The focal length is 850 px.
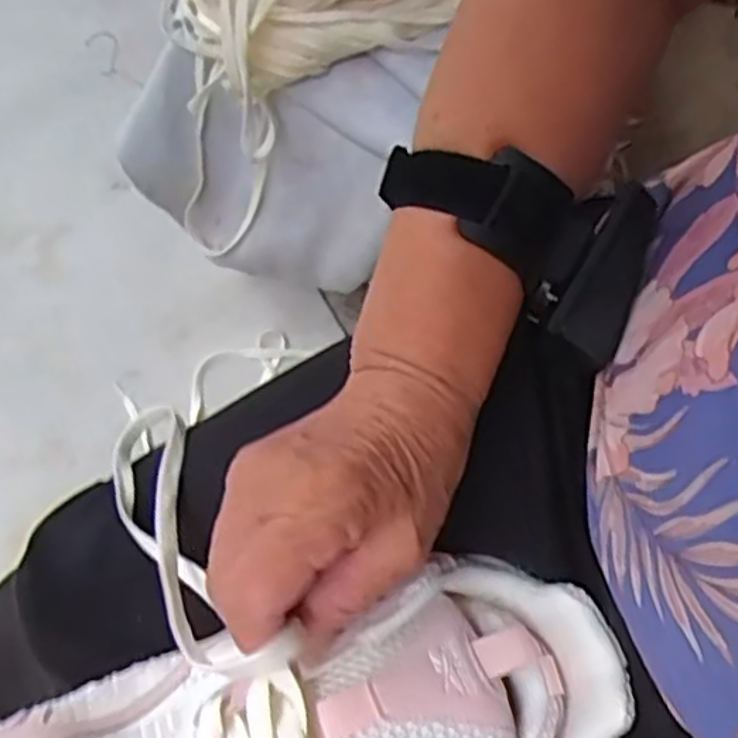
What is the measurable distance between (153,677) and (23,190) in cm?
66.9

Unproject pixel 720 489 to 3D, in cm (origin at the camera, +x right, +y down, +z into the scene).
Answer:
(11.1, 3.8, 26.0)

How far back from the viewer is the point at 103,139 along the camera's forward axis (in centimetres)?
90.7

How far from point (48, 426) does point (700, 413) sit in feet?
2.19

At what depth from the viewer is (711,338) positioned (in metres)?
0.28

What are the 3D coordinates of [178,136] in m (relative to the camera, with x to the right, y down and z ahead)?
(-0.139, -0.171, 0.646)

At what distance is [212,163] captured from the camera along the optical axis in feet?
2.20

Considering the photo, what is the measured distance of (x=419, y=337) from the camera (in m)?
0.30

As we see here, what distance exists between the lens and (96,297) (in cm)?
83.4

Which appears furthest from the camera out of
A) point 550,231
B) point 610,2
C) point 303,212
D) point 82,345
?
point 82,345

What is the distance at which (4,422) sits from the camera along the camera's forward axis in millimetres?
809

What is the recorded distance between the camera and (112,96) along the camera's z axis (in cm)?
92.0

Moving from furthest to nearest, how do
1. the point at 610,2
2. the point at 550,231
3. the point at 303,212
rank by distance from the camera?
the point at 303,212 > the point at 550,231 > the point at 610,2

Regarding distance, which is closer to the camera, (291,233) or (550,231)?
(550,231)

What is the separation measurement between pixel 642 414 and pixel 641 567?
0.178 feet

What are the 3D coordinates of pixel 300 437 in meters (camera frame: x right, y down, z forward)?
(-0.022, 0.023, 0.281)

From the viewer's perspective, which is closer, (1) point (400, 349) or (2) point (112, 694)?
(1) point (400, 349)

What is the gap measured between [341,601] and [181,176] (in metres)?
0.47

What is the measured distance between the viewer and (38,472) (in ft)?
2.57

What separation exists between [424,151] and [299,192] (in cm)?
34.2

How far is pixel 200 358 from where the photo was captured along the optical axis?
801 millimetres

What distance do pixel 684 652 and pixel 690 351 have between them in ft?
0.34

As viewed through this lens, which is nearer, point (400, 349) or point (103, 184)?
point (400, 349)
